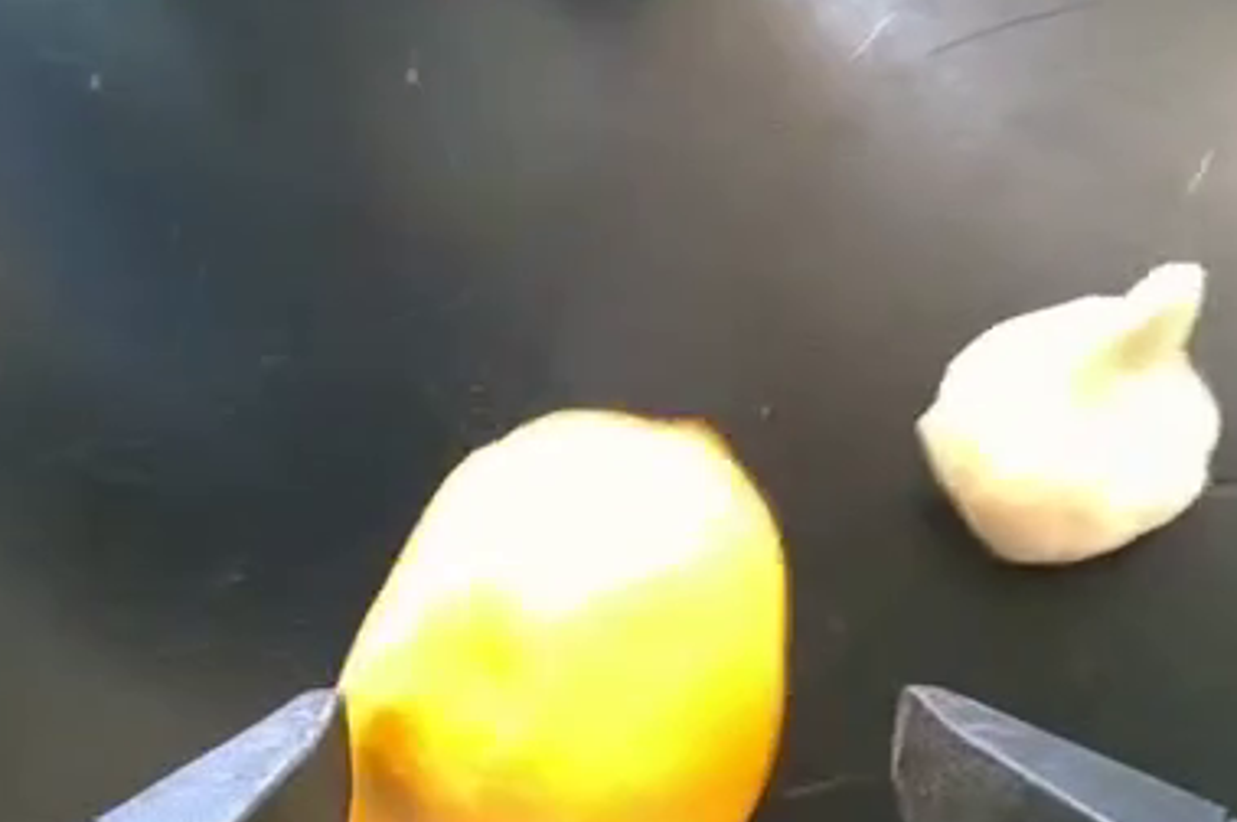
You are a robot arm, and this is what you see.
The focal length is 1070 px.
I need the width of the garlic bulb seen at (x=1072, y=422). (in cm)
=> roughly 4 cm
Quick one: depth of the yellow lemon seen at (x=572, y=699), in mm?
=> Roughly 109 mm.
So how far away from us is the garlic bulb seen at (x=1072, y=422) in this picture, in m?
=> 0.13 m, roughly.
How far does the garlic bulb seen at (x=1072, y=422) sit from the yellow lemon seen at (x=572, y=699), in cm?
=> It's about 7 cm.
